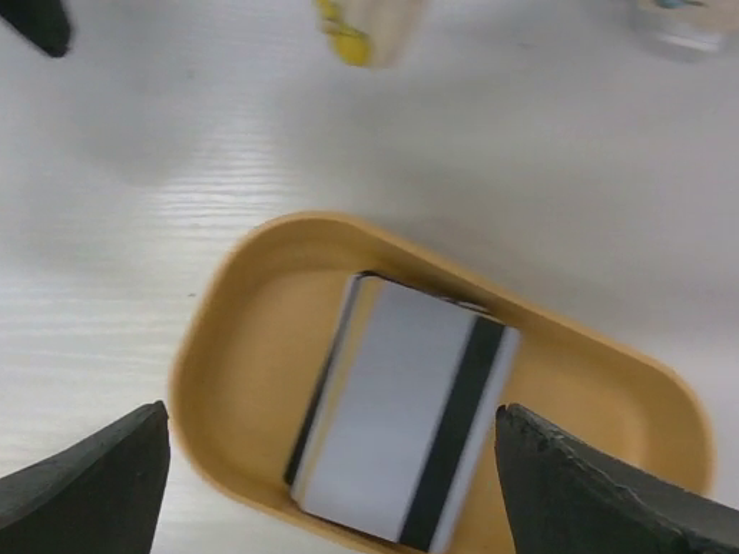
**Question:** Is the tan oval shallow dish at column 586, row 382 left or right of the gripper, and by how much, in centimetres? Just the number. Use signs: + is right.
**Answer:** 10.3

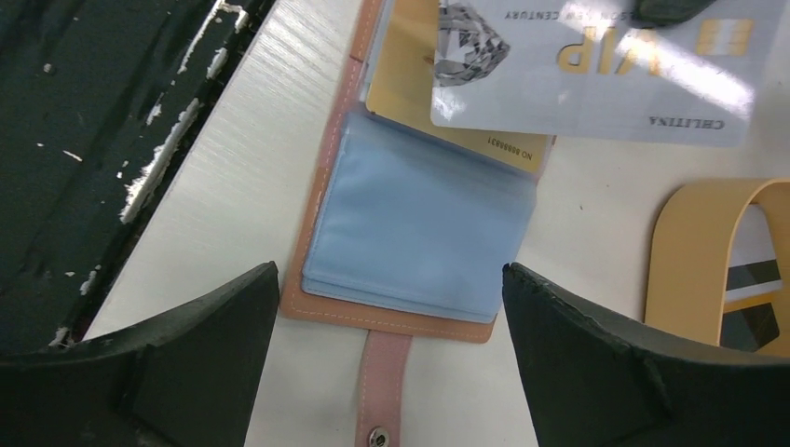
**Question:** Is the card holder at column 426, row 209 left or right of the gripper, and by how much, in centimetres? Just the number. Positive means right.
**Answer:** 1.5

